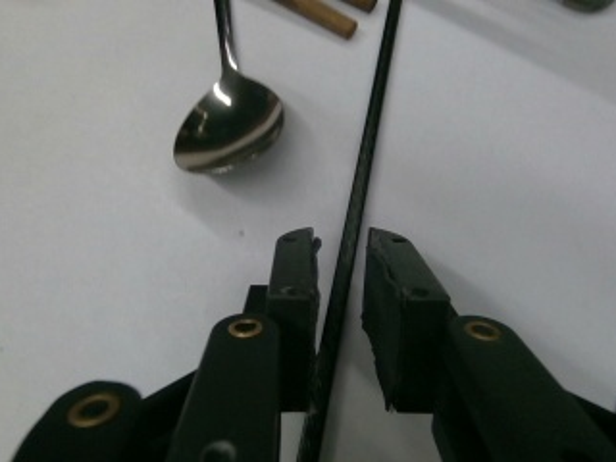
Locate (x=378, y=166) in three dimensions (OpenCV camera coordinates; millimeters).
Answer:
(23, -21, 135)

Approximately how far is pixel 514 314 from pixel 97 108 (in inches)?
5.96

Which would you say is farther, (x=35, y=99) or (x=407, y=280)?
(x=35, y=99)

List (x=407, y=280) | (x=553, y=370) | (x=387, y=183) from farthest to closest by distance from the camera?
(x=387, y=183) > (x=553, y=370) > (x=407, y=280)

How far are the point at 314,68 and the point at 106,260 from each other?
0.313 feet

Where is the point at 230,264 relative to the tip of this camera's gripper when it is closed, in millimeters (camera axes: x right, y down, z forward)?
(-29, 1, 12)

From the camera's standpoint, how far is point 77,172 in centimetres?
13.7

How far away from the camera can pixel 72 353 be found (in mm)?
117

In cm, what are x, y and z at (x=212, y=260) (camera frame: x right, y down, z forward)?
(-2.9, 0.9, 12.5)

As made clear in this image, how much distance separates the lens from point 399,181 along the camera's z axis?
13.3 centimetres

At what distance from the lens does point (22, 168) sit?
13.9cm

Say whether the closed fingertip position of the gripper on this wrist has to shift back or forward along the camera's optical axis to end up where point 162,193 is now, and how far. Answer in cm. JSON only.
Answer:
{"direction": "forward", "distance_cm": 2.1}

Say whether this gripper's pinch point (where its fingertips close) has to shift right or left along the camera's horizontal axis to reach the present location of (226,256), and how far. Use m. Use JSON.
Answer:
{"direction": "left", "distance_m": 0.031}

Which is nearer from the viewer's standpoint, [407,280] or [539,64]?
[407,280]

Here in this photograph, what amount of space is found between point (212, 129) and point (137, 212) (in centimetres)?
3.7

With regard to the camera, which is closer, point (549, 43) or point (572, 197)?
point (572, 197)

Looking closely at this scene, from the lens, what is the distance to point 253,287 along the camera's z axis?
93 mm

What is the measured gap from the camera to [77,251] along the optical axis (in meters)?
0.128

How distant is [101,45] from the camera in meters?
0.156

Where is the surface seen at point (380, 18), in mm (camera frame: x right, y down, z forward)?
(27, -79, 156)

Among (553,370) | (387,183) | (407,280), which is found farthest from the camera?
(387,183)

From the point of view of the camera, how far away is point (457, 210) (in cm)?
12.9

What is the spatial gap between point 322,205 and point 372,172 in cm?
2.0

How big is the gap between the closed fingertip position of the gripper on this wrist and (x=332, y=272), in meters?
0.012

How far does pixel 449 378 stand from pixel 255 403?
0.034 metres

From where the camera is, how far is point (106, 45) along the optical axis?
0.156 m

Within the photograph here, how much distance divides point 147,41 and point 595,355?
0.179 m
